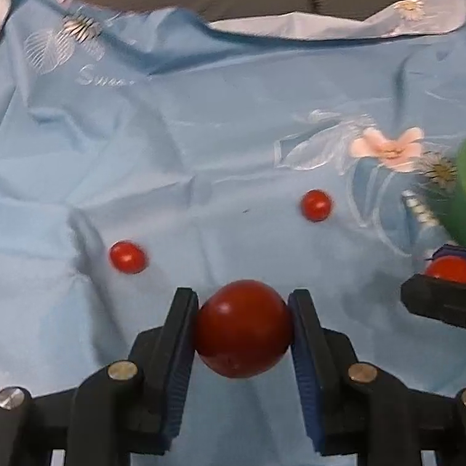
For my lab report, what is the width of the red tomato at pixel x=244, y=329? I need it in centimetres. Approximately 3.1 centimetres.
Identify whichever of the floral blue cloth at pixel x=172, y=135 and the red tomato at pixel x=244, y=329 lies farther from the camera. The floral blue cloth, it's more distant.
